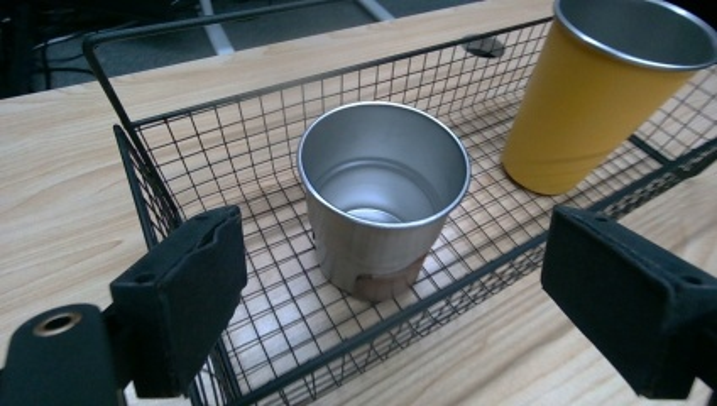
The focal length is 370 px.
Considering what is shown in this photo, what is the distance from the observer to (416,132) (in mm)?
196

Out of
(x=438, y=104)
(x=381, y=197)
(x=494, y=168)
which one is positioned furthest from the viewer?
(x=438, y=104)

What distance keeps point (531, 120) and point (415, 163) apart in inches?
3.53

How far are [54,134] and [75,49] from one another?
151.5cm

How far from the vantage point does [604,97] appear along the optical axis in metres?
0.193

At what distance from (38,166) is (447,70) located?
0.346 m

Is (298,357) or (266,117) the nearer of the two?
(298,357)

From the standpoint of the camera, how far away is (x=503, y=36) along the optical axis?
1.359 feet

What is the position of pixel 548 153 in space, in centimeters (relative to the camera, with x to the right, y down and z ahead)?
(12.3, -3.3, 23.7)

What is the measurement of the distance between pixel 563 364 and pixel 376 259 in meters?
0.125

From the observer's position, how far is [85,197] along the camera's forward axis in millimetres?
242

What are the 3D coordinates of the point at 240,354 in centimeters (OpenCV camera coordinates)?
(-6.1, 7.8, 19.0)

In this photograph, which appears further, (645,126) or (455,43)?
(645,126)

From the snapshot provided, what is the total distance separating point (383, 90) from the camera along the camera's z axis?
33.4 cm

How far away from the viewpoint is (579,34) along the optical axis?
0.602 feet

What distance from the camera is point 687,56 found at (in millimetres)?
204

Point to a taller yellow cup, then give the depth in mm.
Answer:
[606, 90], 191 mm

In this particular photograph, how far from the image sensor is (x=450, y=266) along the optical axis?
0.231m
